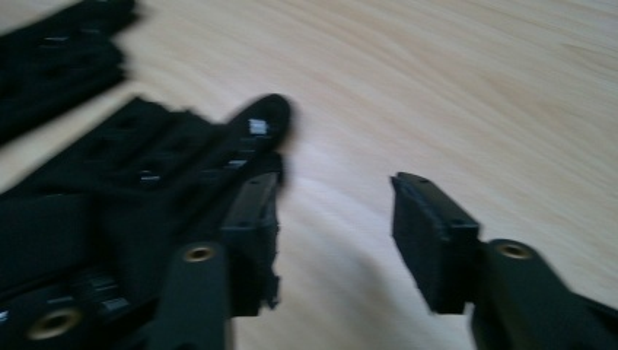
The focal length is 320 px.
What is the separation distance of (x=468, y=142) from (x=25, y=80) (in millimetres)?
240

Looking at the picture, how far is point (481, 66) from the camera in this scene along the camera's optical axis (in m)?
0.185

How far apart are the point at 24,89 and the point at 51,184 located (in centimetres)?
7.4

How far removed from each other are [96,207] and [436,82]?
0.181m

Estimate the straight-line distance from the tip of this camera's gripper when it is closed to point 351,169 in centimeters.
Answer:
4.1

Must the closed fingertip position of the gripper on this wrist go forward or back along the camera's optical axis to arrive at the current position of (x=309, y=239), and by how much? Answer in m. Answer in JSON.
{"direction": "forward", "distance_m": 0.021}

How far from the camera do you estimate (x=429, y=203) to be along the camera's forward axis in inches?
3.01

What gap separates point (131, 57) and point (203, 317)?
205 millimetres

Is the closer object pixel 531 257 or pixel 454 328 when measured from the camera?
pixel 531 257

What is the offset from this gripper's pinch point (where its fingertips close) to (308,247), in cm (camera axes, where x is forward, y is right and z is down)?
(1.9, -0.9, 2.4)

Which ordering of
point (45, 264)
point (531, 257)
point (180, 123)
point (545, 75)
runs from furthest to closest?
point (545, 75) > point (180, 123) > point (45, 264) > point (531, 257)

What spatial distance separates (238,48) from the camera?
0.202 m

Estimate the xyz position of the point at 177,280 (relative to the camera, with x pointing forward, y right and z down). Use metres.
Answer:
(0.059, -0.024, 0.020)

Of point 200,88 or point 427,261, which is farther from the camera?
point 200,88

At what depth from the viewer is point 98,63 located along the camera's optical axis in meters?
0.185

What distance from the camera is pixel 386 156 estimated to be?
0.154 metres

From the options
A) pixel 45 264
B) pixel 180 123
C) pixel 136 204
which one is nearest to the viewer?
pixel 45 264

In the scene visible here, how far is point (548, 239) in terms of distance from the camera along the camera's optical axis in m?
0.129

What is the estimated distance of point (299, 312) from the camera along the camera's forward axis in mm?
118

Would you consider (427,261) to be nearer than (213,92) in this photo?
Yes

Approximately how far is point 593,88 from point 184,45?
0.796ft

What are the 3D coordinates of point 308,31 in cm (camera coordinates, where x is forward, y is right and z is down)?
(20.9, 0.0, -9.5)

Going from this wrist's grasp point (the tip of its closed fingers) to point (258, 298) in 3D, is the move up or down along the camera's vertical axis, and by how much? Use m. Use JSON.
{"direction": "down", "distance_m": 0.021}

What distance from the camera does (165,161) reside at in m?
0.144

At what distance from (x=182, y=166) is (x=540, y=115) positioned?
0.593 ft

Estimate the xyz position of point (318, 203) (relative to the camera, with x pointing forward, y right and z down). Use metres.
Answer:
(0.142, 0.004, 0.013)

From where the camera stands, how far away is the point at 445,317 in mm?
116
